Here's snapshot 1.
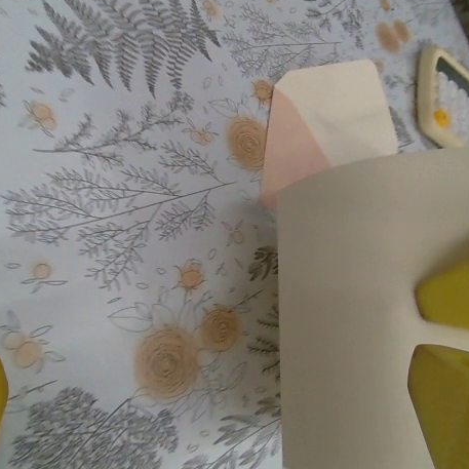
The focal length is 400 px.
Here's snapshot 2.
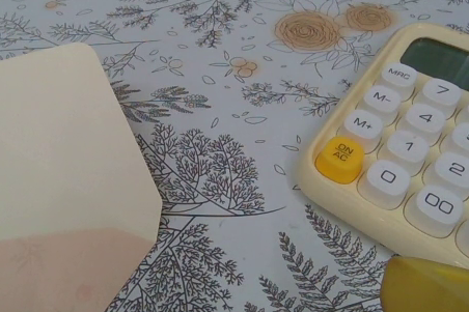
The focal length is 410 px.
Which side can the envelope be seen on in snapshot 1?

right

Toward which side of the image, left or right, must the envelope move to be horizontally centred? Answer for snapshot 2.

right

